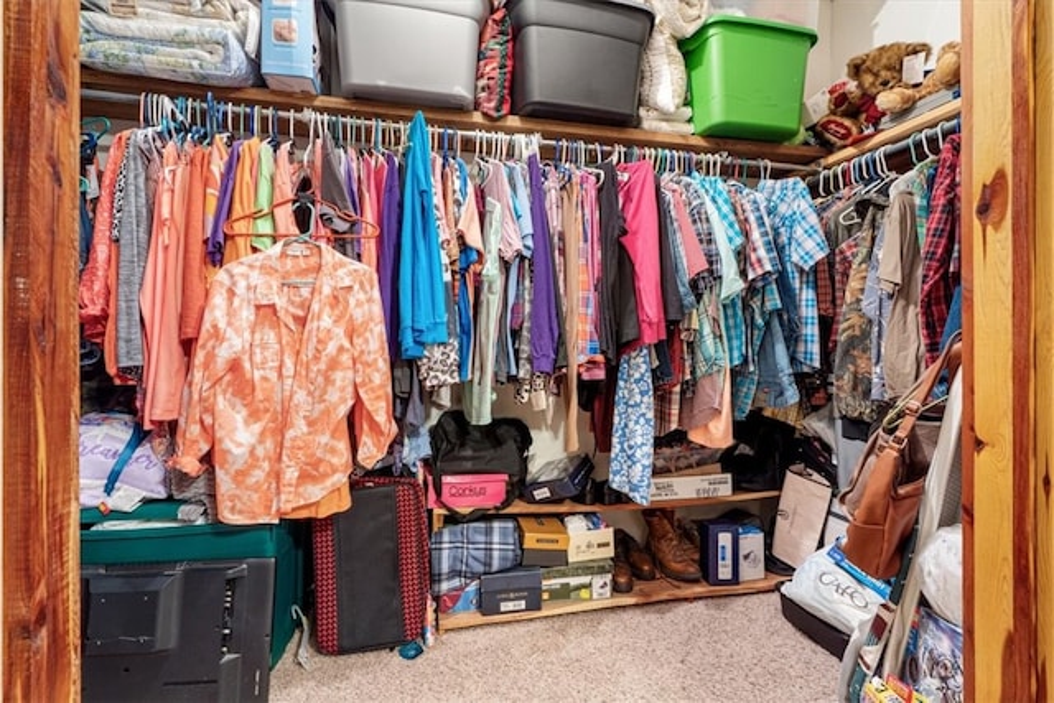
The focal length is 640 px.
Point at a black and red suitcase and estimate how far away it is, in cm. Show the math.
Pixel: (373, 568)
Opposite edges: (354, 651), (391, 478)
Span in pixels = sqrt((391 - 354)**2 + (651 - 478)**2) = 177 px
Real span ~ 53.5 cm
Depth = focal length * real span / span in pixels = 640 * 53.5 / 177 = 193.4 cm
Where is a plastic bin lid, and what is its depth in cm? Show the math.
Pixel: (743, 22)
Opposite edges: (680, 41), (814, 30)
Span in pixels = sqrt((814 - 680)**2 + (41 - 30)**2) = 134 px
Real span ~ 43.8 cm
Depth = focal length * real span / span in pixels = 640 * 43.8 / 134 = 209.2 cm
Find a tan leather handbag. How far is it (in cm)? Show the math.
Pixel: (893, 476)
Opposite edges: (862, 568), (956, 336)
Span in pixels = sqrt((956 - 862)**2 + (568 - 336)**2) = 250 px
Real span ~ 48.1 cm
Depth = focal length * real span / span in pixels = 640 * 48.1 / 250 = 123.1 cm
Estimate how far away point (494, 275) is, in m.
1.87
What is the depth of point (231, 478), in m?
1.70
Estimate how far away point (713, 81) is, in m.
2.11
